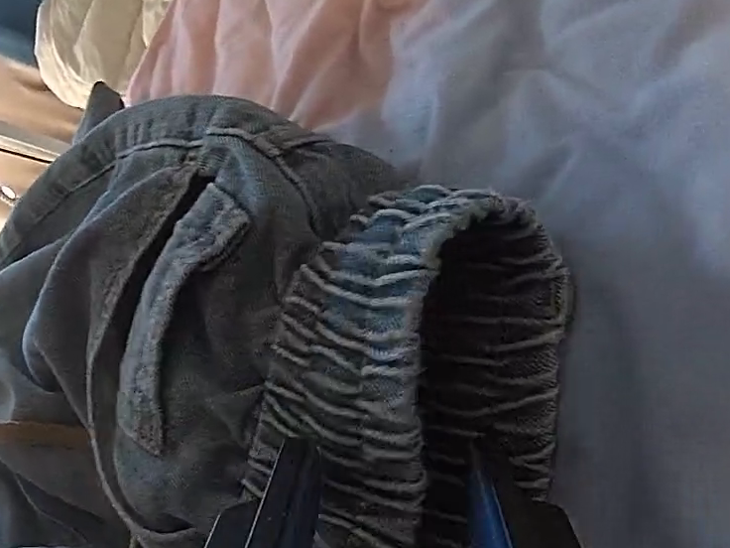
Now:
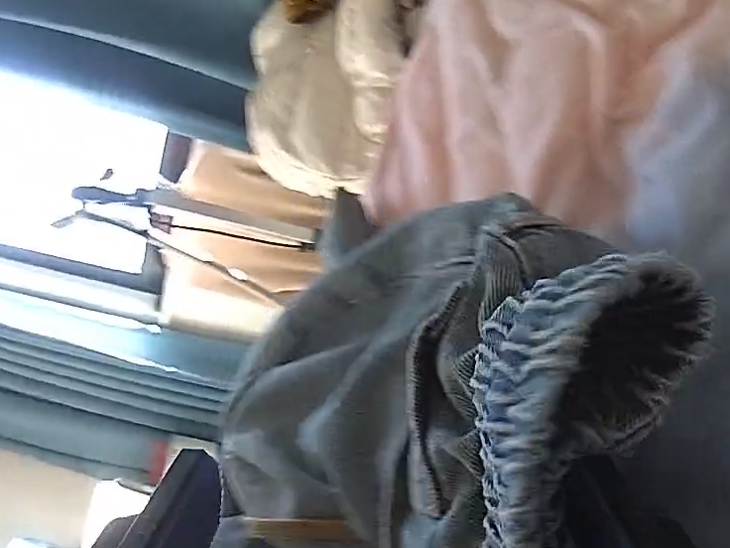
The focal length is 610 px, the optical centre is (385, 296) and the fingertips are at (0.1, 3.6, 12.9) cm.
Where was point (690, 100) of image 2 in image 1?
out of view
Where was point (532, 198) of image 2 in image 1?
[284, 86]
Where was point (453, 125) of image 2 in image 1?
[223, 19]
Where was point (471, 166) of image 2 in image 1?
[233, 59]
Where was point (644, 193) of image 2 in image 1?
[404, 77]
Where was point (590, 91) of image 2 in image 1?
out of view
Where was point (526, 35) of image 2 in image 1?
out of view
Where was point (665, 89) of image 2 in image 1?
out of view
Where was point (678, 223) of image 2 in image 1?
[436, 107]
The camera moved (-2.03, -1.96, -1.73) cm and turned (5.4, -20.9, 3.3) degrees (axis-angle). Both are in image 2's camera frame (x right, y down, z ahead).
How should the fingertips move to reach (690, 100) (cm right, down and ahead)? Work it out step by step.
In image 1: out of view, so can't triangulate
Estimated depth ≈ 18.9 cm
Right of the camera ≈ 10.8 cm
Down from the camera ≈ -6.9 cm
Offset = (right, down, depth) - fingertips = (10.8, -6.9, 18.9) - (0.1, 3.6, 12.9) = (10.7, -10.5, 6.0) cm
Between the fingers? no
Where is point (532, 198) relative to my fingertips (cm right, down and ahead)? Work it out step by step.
In image 1: (284, 86)
Lens distortion: too large to triangulate
Estimated depth ≈ 26.4 cm
Right of the camera ≈ 6.5 cm
Down from the camera ≈ -4.4 cm
Offset = (right, down, depth) - fingertips = (6.5, -4.4, 26.4) - (0.1, 3.6, 12.9) = (6.4, -8.0, 13.5) cm
Between the fingers? no
